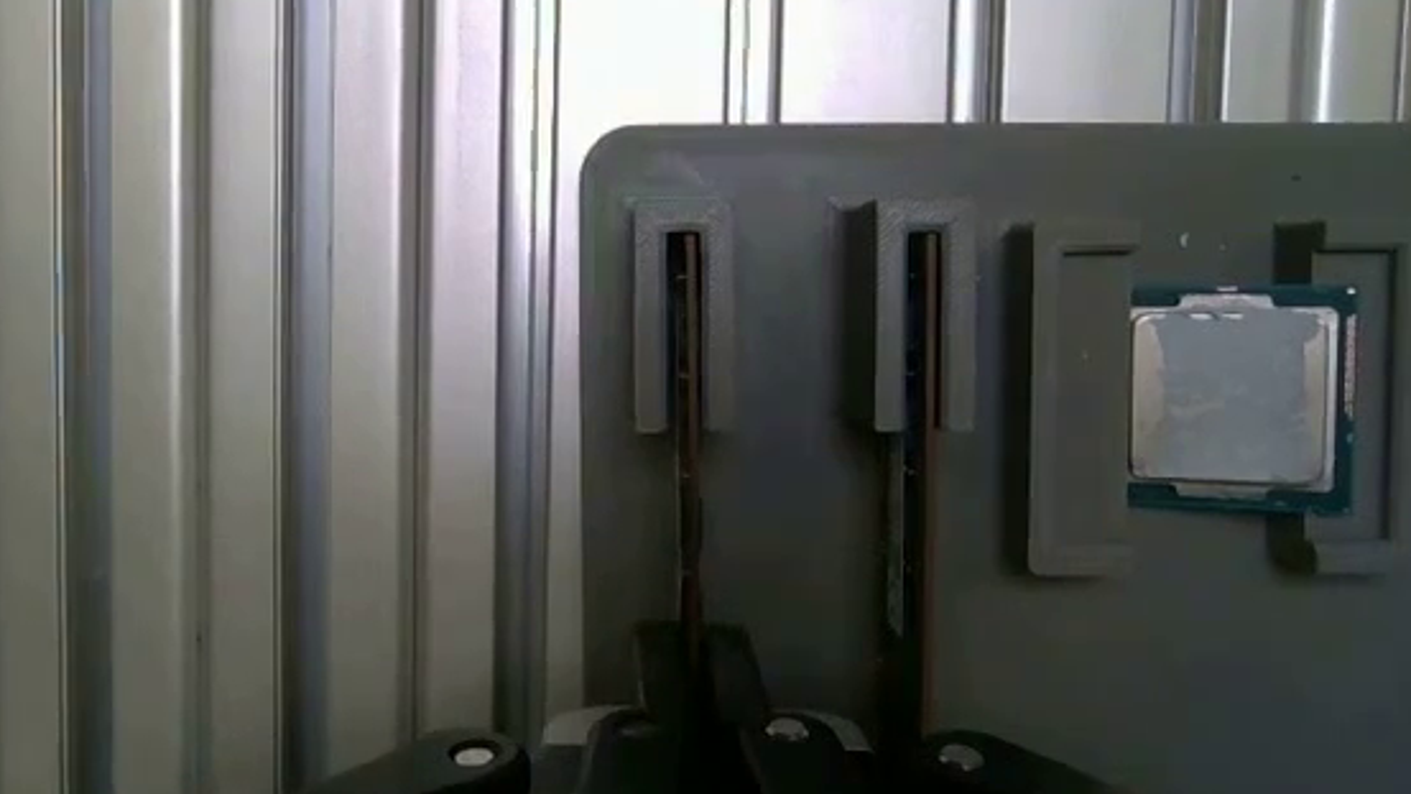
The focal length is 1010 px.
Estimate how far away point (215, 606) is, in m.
0.181
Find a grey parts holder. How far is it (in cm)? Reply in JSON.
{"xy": [1141, 647], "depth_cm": 17.2}
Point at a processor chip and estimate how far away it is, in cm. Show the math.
Pixel: (1243, 371)
Edge pixels: (1239, 508), (1243, 289)
Span in pixels = √((1243 − 1239)² + (508 − 289)²) = 219 px
Physical span ≈ 3.6 cm
Depth = focal length × physical span ÷ span in pixels = 1010 × 3.6 ÷ 219 = 16.6 cm
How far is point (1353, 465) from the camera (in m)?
0.162
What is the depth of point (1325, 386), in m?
0.159
